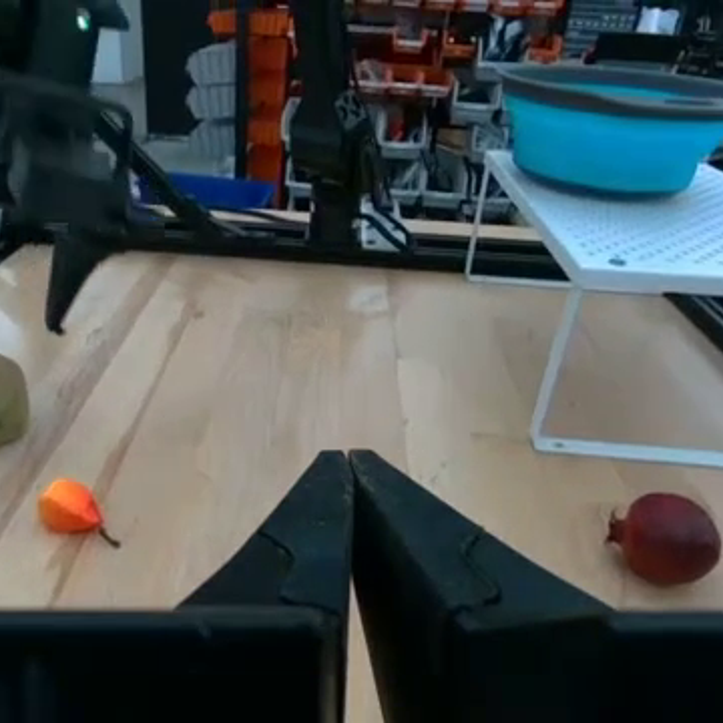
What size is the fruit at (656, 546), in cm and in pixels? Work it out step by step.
Physical size ≈ 4.7 cm
Edges: (631, 567), (701, 509)
Apparent size = √((701 − 631)² + (567 − 509)²) = 91 px
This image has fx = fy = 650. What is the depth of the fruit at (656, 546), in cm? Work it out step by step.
Distance from the camera = focal length × physical size / apparent size = 650 × 4.7 / 91 = 33.6 cm
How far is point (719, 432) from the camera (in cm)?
47.7
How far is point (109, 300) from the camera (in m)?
0.639
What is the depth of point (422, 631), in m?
0.066
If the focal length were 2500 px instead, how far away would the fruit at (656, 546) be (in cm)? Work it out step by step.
Distance from the camera = focal length × physical size / apparent size = 2500 × 4.7 / 91 = 129.1 cm
